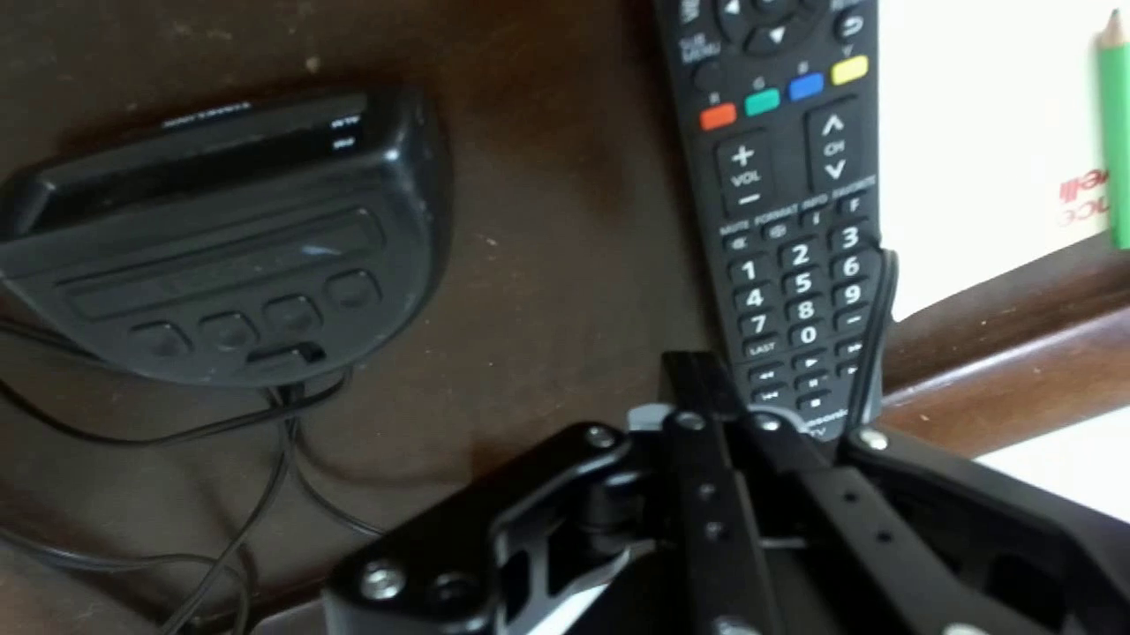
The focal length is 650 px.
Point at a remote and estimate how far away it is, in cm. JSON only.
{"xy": [771, 58], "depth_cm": 14.7}
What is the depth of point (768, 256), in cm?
18.2
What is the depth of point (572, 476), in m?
0.11
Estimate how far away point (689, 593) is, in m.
0.07
